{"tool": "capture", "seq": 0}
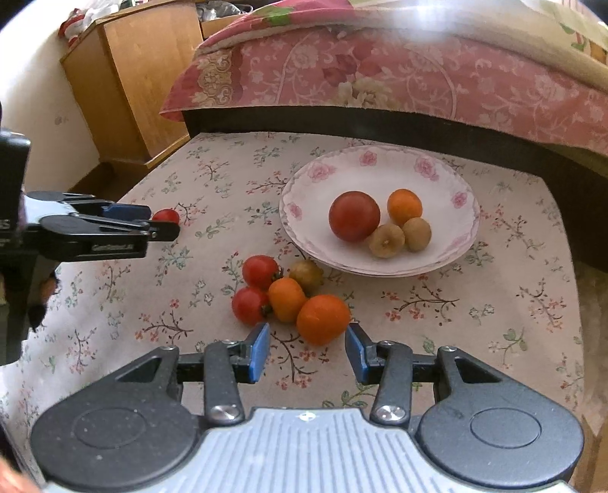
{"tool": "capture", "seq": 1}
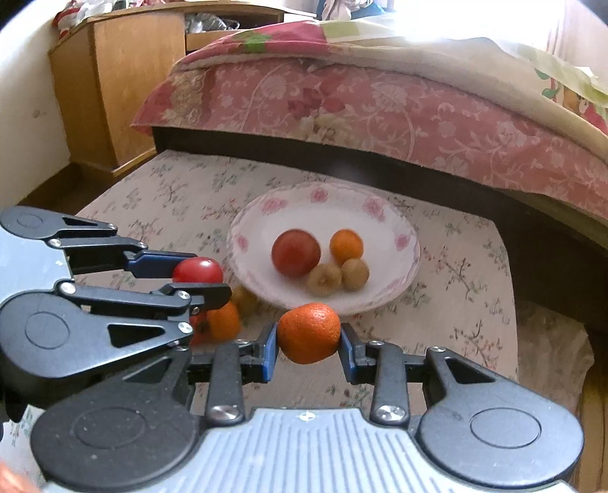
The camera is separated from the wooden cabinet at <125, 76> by 57 centimetres.
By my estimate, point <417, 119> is 30 centimetres from the camera.
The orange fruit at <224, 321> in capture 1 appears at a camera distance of 20 centimetres.
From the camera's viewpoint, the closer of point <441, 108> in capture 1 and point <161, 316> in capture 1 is point <161, 316> in capture 1.
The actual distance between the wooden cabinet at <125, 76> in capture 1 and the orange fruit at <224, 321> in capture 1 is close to 85 centimetres.
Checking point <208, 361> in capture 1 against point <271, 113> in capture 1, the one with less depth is point <208, 361> in capture 1.
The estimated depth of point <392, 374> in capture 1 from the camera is 7 centimetres.
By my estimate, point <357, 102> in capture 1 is 32 centimetres from the camera.
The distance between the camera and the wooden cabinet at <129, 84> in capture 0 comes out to 57 centimetres.
